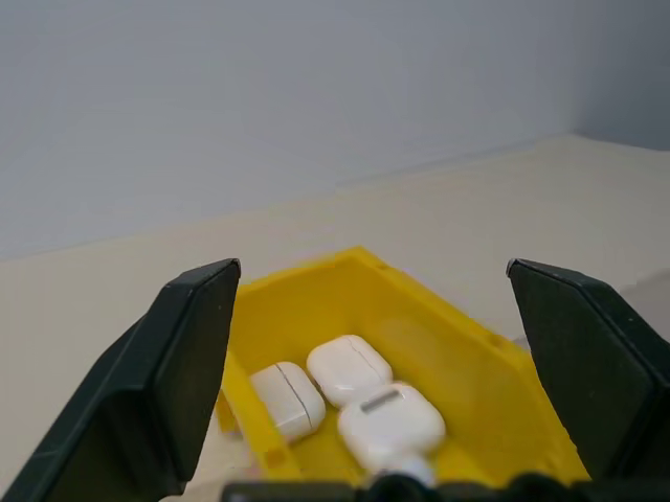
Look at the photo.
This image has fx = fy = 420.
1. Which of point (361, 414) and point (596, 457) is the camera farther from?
point (361, 414)
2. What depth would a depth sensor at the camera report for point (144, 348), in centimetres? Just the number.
6.2
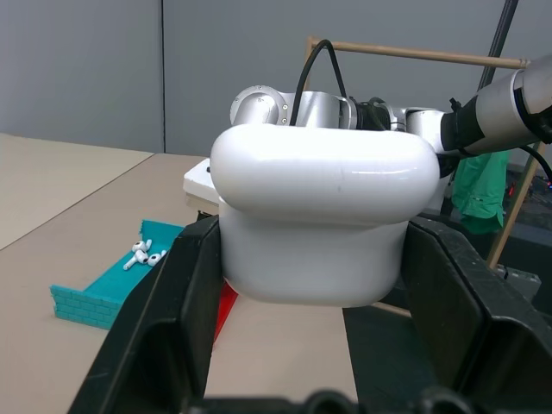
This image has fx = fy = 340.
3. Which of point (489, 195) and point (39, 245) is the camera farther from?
point (489, 195)
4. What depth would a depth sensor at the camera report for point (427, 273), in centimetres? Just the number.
7.8
